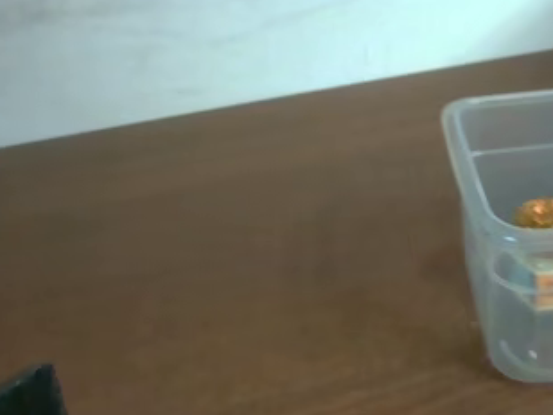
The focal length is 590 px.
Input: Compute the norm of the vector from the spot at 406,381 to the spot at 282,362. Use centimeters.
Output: 6.7
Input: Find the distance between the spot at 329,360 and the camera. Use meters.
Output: 0.312
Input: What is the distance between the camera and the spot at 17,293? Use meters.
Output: 0.415
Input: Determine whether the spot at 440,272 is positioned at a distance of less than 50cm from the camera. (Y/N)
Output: Y
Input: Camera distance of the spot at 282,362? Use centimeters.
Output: 31.8
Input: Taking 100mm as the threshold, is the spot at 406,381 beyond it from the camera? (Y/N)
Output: Y
